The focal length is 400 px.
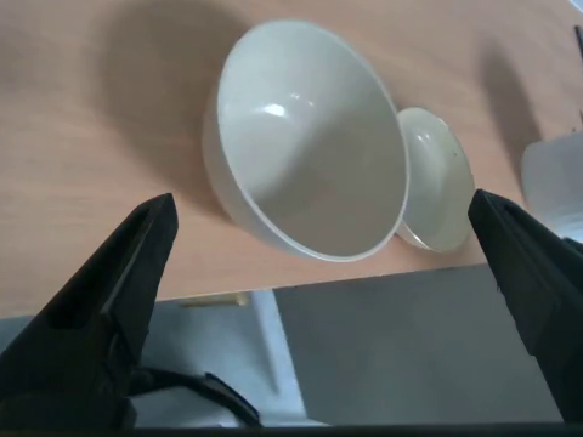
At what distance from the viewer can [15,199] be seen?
20.0 cm

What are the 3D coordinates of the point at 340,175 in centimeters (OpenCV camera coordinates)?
(3.7, -3.2, 29.9)

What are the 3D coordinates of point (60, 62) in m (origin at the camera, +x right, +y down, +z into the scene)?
(-0.130, -0.088, 0.224)

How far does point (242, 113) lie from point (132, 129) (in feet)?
0.246

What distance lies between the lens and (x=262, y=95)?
0.284 m

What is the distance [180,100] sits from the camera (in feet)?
0.873

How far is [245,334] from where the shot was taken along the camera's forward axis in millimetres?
1122

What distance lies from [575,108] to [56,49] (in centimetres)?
92.9

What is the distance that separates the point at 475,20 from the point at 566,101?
0.349 m

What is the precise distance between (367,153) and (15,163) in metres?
0.219

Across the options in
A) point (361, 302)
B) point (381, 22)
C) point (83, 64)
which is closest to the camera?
point (83, 64)

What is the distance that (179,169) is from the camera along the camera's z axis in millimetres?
256

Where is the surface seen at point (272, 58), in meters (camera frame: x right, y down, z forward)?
(-0.012, -0.105, 0.263)

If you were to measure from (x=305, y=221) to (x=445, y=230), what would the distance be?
0.181 meters

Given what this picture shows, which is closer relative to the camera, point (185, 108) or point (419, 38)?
point (185, 108)

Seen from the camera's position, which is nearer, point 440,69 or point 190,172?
point 190,172

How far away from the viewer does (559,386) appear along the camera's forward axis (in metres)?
0.084

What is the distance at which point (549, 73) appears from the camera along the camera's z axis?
0.742 metres

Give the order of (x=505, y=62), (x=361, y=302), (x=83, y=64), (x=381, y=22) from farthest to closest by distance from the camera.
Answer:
(x=361, y=302)
(x=505, y=62)
(x=381, y=22)
(x=83, y=64)

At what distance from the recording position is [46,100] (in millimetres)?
217

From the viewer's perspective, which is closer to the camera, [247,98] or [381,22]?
[247,98]

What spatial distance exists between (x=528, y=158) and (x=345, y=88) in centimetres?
42.1

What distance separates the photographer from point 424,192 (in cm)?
40.8
